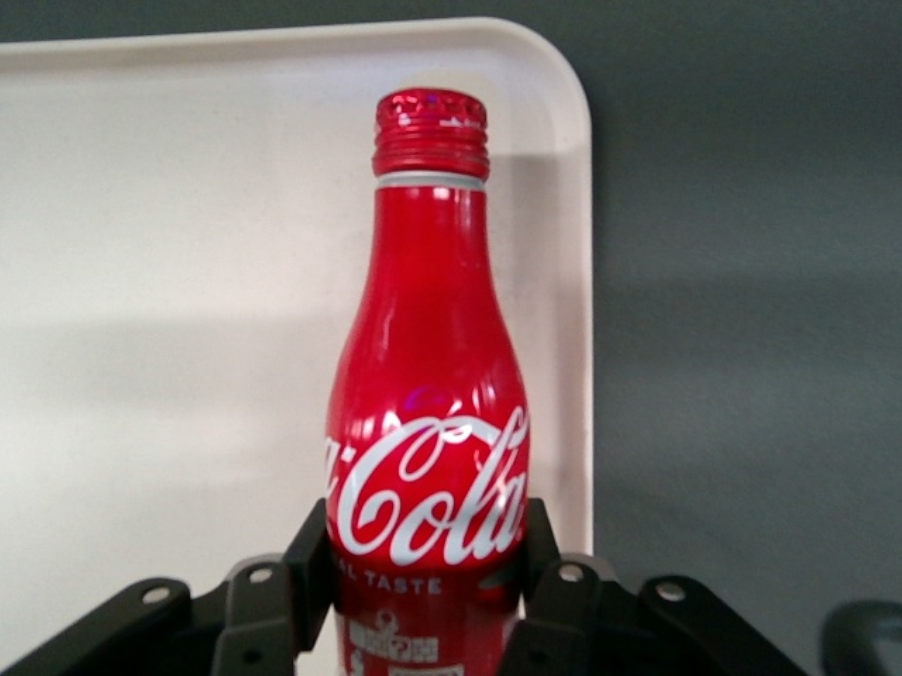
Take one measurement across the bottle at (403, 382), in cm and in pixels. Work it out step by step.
Real span ≈ 4.5 cm
Edges: (334, 382), (522, 382)
Span in the image = 522 − 334 = 188 px
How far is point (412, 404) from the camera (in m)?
0.12
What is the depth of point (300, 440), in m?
0.20
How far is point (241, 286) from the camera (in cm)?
19.4
